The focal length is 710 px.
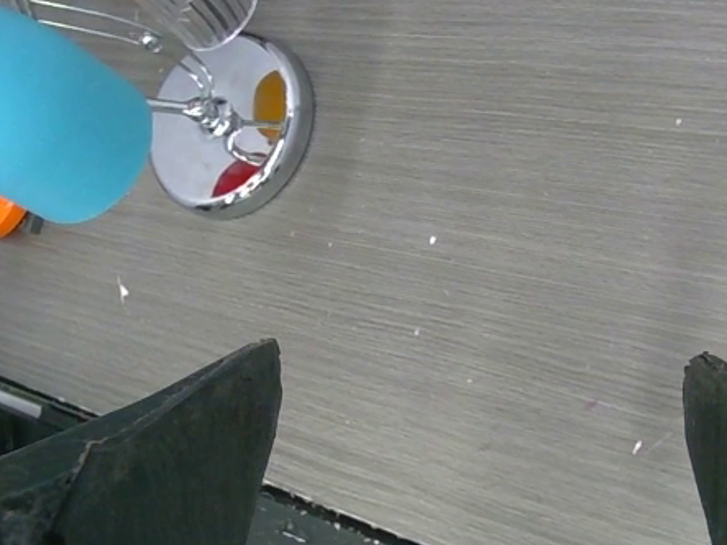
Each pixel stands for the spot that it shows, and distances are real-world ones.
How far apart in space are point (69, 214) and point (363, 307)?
19.8 centimetres

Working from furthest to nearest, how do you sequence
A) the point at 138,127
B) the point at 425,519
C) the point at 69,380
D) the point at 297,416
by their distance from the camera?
1. the point at 69,380
2. the point at 297,416
3. the point at 425,519
4. the point at 138,127

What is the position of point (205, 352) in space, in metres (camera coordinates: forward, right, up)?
(0.565, -0.116, -0.060)

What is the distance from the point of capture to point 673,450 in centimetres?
37.6

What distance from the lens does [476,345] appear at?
44.9 cm

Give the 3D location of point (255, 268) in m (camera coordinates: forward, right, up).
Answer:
(0.552, -0.078, 0.003)

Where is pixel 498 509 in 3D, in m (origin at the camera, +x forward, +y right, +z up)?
(0.425, 0.082, -0.145)

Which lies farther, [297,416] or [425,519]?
[297,416]

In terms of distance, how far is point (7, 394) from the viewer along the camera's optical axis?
2.173 feet

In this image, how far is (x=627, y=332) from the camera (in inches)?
15.75

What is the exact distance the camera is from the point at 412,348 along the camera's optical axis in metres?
0.47

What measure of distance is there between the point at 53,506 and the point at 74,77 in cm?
30.0

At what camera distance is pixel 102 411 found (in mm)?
610

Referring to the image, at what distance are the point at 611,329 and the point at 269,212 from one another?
273 mm

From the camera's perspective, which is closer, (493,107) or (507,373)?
(507,373)

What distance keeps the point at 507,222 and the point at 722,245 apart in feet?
0.44

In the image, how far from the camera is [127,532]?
9.4 cm

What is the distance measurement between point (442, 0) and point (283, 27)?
0.14 meters

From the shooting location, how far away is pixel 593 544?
392mm

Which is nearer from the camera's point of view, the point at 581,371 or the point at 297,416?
the point at 581,371

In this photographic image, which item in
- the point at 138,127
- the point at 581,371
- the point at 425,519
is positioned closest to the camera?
the point at 138,127

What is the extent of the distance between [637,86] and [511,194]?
10.4cm

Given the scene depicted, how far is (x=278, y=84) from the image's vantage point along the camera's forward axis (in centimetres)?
54.9
